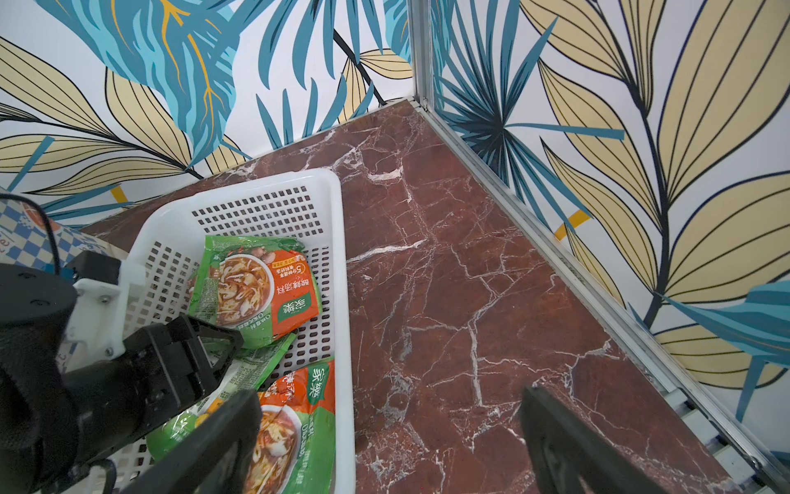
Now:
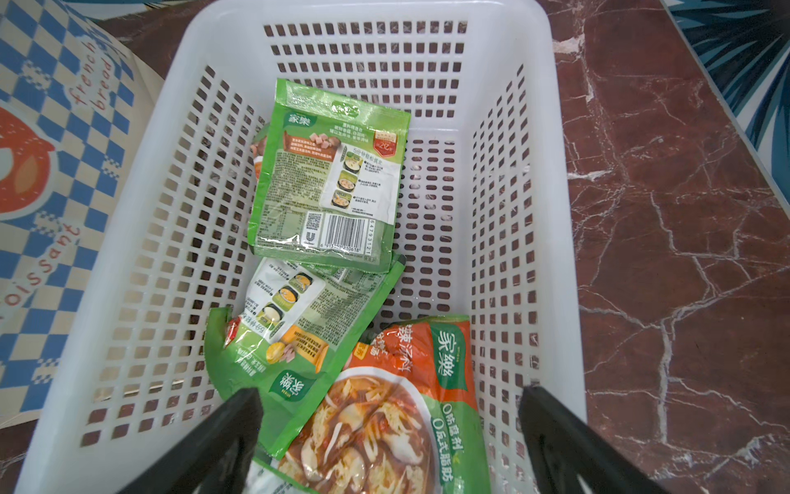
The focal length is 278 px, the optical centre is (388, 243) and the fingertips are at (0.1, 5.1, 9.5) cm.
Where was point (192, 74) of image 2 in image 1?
[146, 248]
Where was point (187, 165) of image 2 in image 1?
[140, 303]
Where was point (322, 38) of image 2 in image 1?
[228, 210]
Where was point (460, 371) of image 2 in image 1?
[323, 390]
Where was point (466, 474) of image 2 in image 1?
[312, 447]
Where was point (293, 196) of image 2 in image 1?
[215, 305]
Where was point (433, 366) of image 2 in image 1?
[306, 392]
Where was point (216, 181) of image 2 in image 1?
[160, 310]
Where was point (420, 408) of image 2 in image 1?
[294, 421]
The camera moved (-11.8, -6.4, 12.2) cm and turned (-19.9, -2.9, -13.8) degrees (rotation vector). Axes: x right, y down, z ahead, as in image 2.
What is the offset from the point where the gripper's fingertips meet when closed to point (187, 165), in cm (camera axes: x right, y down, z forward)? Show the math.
Same point in image 1: (140, 303)
Lens distortion: small, but non-square pixels can throw off triangulation
Depth ≈ 20.4 cm
Right of the camera ≈ -14.7 cm
Down from the camera ≈ -5.3 cm
From the fingertips = (right, down, depth) - fingertips = (-14.7, -5.3, 20.4) - (0.1, 5.1, 9.5) = (-14.8, -10.4, 10.9) cm
Between the fingers? no
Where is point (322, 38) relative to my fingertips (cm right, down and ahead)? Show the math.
Same point in image 1: (228, 210)
Lens distortion: small
Without the rotation = (228, 210) rotated by (19.9, 2.9, 13.8) degrees = (252, 65)
Disparity in x = 252 - 322 = -70 px
Pixels from centre = 252 - 388 = -136 px
Depth = (focal length · move right - pixels from centre · move ahead) / disparity = (278 · (-11.8) - (-136) · 12.2) / (-70) = (-3280.4 - (-1659.2)) / (-70) = -1621.2 / (-70) = 23.2 cm
Right of the camera ≈ -5.4 cm
Down from the camera ≈ -16.0 cm
From the fingertips = (right, down, depth) - fingertips = (-5.4, -16.0, 23.2) - (0.1, 5.1, 9.5) = (-5.5, -21.1, 13.7) cm
Between the fingers? no
